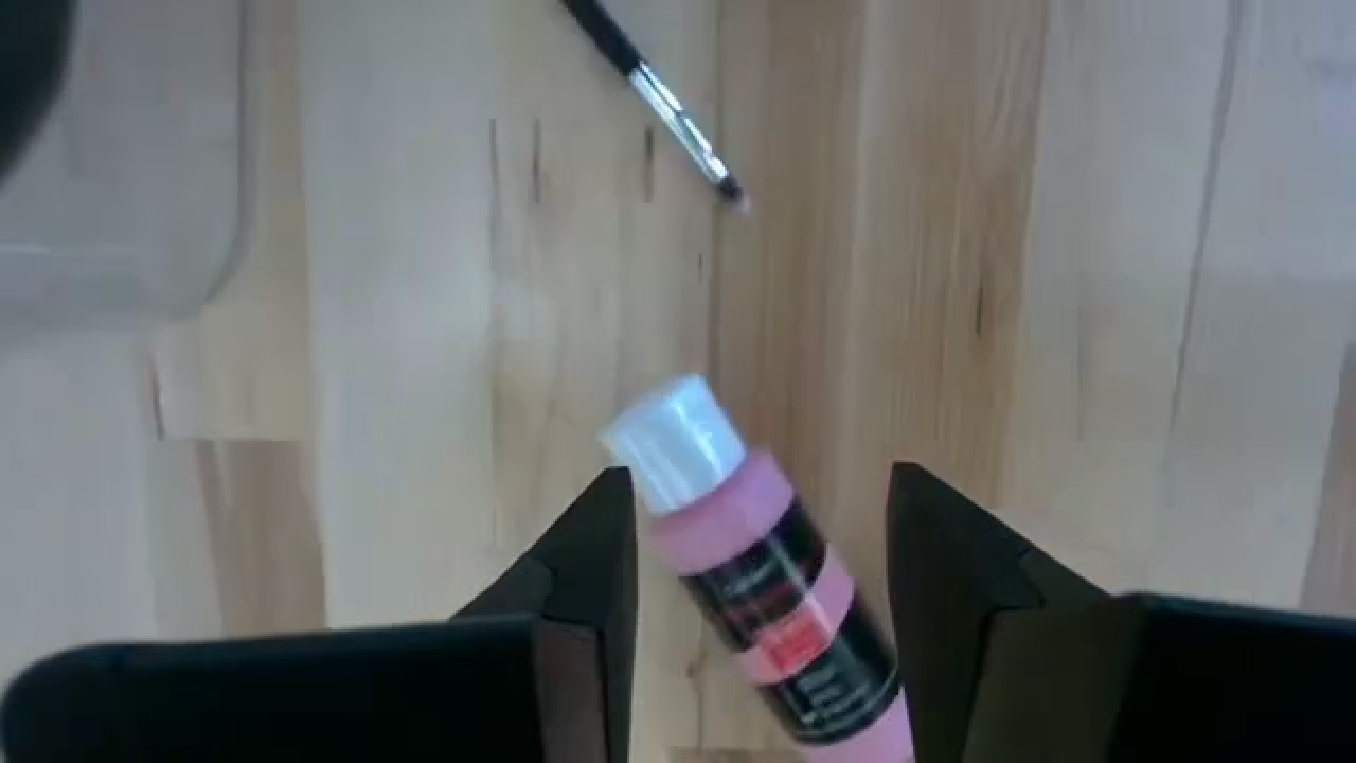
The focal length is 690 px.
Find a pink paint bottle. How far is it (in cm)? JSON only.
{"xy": [755, 562], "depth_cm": 15.0}
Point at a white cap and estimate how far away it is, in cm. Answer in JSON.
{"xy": [674, 441], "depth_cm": 15.2}
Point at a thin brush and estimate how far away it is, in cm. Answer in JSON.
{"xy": [693, 140], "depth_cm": 16.4}
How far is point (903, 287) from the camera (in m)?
0.17
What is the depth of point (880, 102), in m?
0.16
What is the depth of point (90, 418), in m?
0.17
